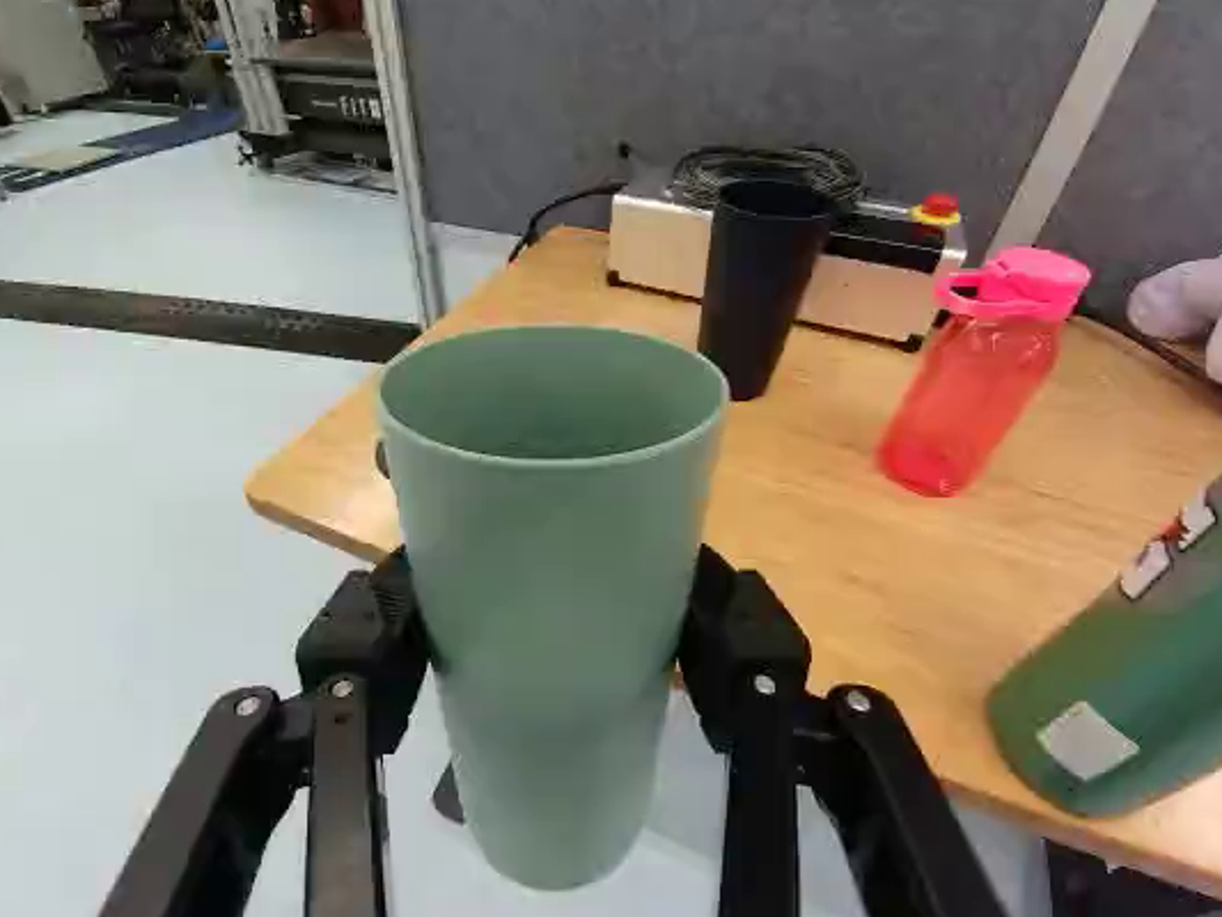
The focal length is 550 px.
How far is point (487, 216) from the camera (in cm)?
91.0
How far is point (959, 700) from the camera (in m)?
0.296
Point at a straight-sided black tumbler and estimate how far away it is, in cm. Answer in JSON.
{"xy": [760, 287], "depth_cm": 42.2}
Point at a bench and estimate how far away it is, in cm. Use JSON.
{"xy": [835, 562], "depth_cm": 36.5}
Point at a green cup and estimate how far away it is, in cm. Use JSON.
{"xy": [551, 608], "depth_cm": 11.2}
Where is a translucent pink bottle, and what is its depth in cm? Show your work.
Pixel: (968, 388)
Endpoints: (928, 495), (1026, 245)
Apparent size = sqrt((1026 - 928)**2 + (495 - 245)**2) = 269 px
Physical size ~ 17.7 cm
Distance = focal length * physical size / apparent size = 550 * 17.7 / 269 = 36.2 cm
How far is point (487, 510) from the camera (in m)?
0.101
